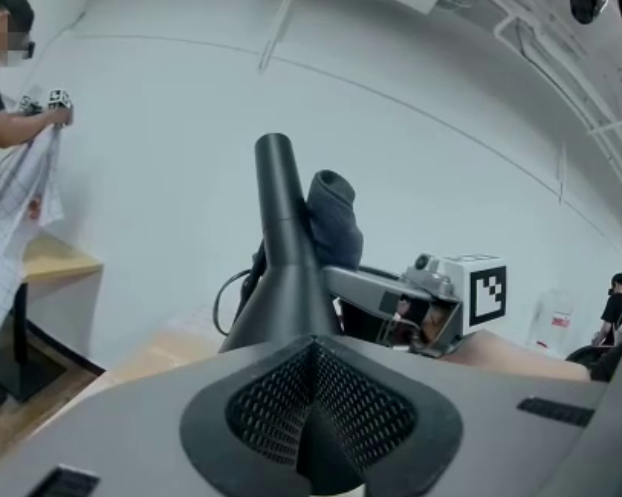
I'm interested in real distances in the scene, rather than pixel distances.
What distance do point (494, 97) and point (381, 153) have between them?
4.510 feet

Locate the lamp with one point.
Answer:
[278, 239]

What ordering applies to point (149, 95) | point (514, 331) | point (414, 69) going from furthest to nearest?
point (514, 331) → point (414, 69) → point (149, 95)

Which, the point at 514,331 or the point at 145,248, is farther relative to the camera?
the point at 514,331

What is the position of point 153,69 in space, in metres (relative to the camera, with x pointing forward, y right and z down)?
(1.074, -1.050, -1.141)

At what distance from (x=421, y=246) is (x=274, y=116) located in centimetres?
118.8

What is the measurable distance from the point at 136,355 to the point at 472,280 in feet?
2.490

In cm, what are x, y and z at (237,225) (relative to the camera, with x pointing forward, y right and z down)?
(120.2, -39.3, -11.8)

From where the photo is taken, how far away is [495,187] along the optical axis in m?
1.436

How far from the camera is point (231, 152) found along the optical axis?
1.180 metres

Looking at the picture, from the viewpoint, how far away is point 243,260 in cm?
121.1

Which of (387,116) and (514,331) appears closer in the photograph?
(387,116)

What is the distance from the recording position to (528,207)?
1.498m

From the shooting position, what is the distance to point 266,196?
0.207m

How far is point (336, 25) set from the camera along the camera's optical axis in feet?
3.993

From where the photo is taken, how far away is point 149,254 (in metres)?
1.141

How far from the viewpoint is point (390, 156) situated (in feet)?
4.289

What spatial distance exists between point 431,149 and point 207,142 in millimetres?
1420
